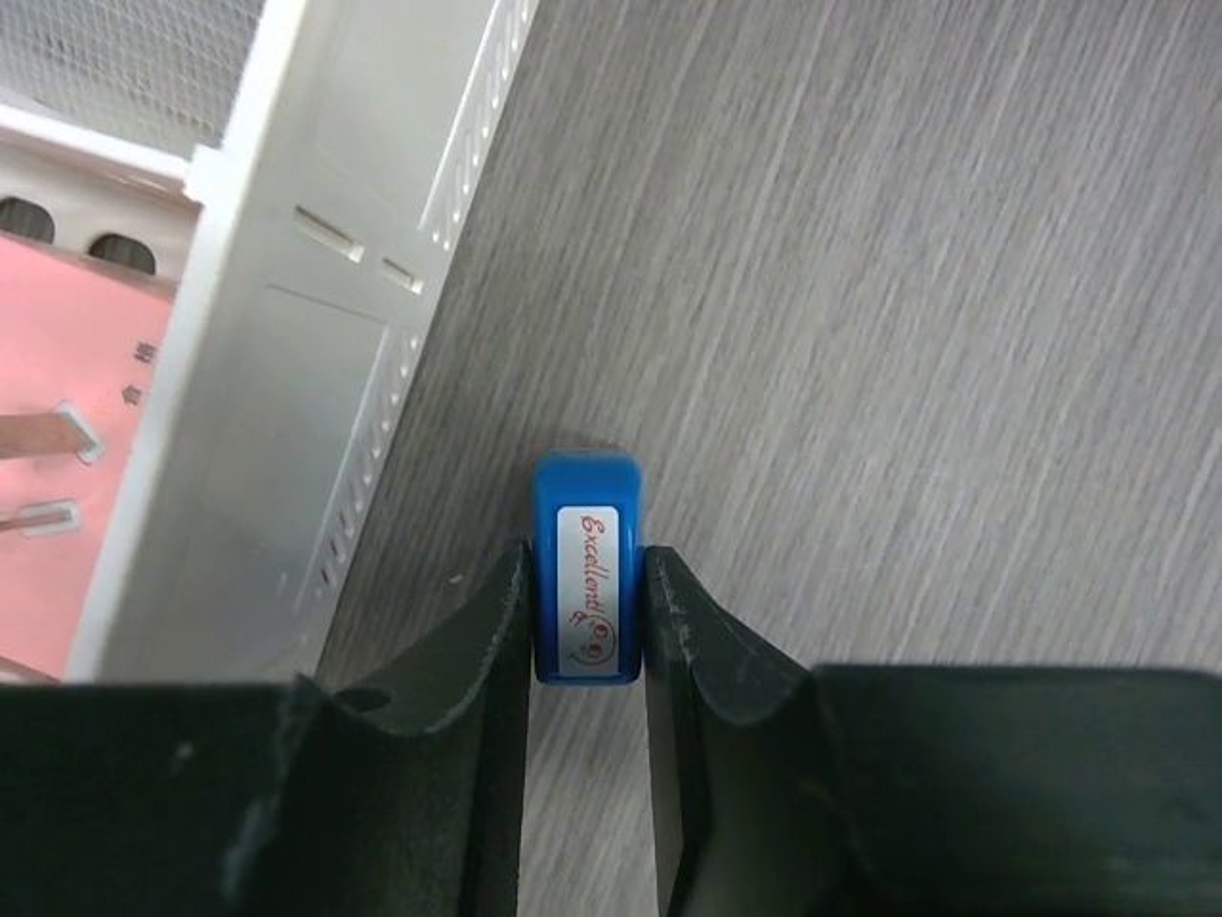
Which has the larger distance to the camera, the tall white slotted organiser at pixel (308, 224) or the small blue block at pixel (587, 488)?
The small blue block.
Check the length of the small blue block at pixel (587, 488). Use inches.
1.6 inches.
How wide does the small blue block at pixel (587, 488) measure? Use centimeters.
1.8 centimeters.
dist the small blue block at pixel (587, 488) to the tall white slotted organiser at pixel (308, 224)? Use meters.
0.058 meters.
